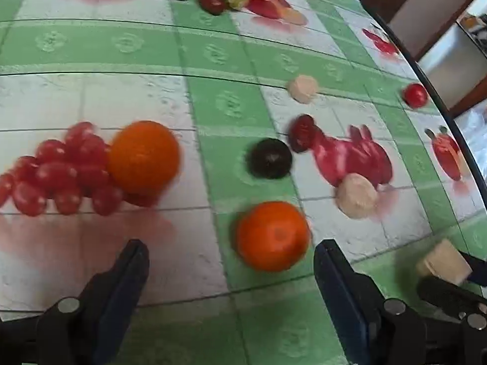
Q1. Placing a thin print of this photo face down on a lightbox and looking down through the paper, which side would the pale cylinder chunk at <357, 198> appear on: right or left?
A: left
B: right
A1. A: left

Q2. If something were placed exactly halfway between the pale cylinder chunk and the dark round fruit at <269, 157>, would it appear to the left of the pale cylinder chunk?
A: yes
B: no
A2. A: yes

